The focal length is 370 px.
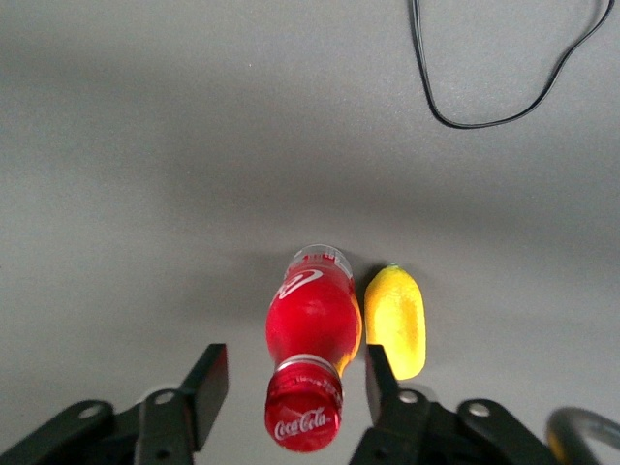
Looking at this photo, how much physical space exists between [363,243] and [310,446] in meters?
0.188

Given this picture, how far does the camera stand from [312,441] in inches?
4.88

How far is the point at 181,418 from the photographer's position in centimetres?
9.7

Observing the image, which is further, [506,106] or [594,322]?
[594,322]

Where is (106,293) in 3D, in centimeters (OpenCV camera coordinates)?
(-17.5, 5.0, 31.1)

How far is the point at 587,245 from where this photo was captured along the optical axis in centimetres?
29.3

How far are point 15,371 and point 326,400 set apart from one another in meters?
0.340

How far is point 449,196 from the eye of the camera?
290 millimetres

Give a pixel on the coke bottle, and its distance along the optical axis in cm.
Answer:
[312, 330], 16.5 cm

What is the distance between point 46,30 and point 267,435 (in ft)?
1.221

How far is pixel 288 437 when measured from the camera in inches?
4.87

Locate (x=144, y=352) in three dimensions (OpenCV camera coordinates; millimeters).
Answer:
(-145, 102, 318)

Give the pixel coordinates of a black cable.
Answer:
[477,126]

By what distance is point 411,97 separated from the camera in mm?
280

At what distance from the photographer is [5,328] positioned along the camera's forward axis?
12.56 inches

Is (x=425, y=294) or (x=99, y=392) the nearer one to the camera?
(x=425, y=294)

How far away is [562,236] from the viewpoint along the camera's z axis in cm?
29.2

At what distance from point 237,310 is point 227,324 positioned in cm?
1.5

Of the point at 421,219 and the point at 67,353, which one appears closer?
the point at 421,219
